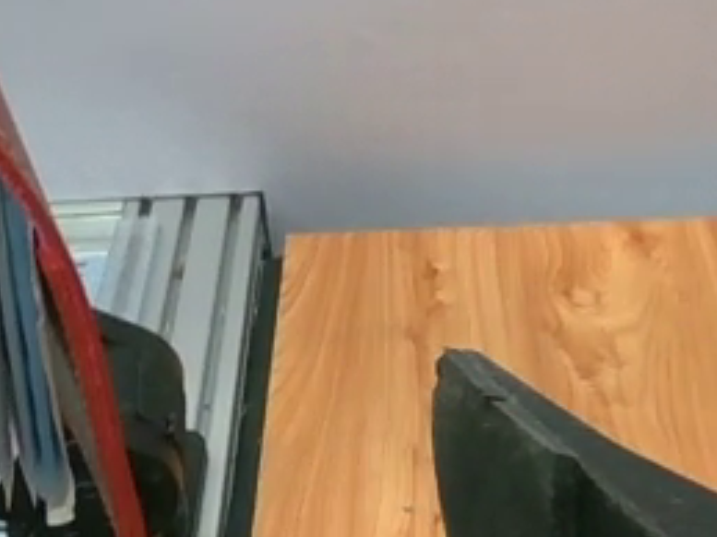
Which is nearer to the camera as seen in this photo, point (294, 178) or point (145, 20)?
point (145, 20)

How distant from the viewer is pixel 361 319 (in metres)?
0.668

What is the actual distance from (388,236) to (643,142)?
0.519 ft

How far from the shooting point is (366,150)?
73.9 centimetres

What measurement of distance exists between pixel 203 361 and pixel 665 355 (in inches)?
9.42

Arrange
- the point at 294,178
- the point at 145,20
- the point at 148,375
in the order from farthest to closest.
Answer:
1. the point at 294,178
2. the point at 145,20
3. the point at 148,375

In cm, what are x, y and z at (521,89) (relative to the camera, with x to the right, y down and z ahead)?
(9.1, -10.4, 71.0)

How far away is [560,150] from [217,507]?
0.309 metres

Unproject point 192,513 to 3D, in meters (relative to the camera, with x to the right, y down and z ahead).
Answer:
(-0.079, 0.114, 0.557)

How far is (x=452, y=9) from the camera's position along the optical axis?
2.229 feet

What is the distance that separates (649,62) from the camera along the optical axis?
69.7 cm

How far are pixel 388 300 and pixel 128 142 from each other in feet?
0.645

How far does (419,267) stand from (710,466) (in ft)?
0.650

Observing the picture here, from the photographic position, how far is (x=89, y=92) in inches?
28.25

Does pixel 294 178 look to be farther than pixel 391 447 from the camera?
Yes

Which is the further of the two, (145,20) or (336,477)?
(145,20)

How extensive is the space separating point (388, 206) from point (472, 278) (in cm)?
9.7

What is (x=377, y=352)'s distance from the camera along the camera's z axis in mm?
649

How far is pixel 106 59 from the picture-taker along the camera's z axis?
0.702 m

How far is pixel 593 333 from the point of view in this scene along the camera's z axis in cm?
65.0

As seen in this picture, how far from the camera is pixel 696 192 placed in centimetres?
74.9

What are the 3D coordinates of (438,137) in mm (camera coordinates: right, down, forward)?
(45, -80, 731)

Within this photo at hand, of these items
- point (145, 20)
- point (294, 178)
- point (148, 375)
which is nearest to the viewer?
point (148, 375)
